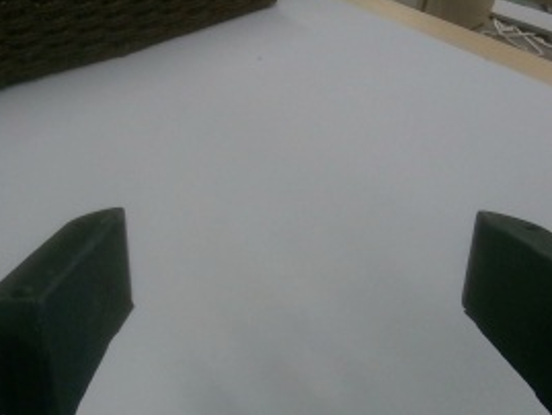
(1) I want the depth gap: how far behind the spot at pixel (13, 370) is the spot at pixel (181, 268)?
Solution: Looks like 16.3 cm.
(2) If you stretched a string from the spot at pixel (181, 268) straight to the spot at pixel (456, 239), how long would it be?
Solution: Roughly 15.2 cm in a straight line.
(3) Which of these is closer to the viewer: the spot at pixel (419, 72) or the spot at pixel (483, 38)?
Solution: the spot at pixel (419, 72)
